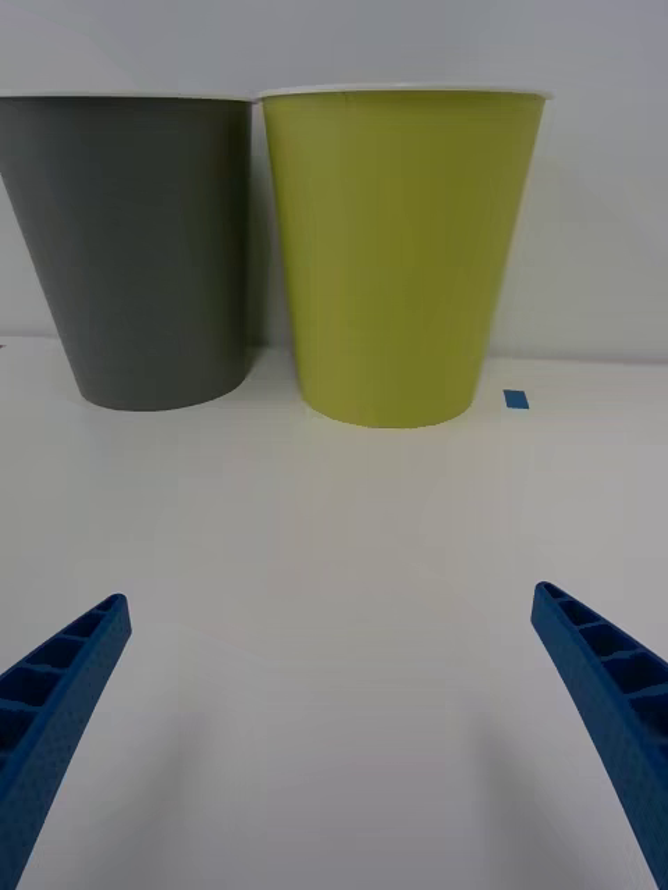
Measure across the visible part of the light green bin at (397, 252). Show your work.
Real span: about 22.6 cm
Edges: (403, 91), (403, 427)
Span in the image = 427 - 91 = 336 px
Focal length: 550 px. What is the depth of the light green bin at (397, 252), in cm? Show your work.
Depth = focal length * real span / span in the image = 550 * 22.6 / 336 = 37.0 cm
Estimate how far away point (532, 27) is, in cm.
43.2
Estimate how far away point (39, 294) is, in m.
0.606
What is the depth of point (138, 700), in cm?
22.8
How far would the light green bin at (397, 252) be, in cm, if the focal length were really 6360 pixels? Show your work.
Depth = focal length * real span / span in the image = 6360 * 22.6 / 336 = 427.8 cm
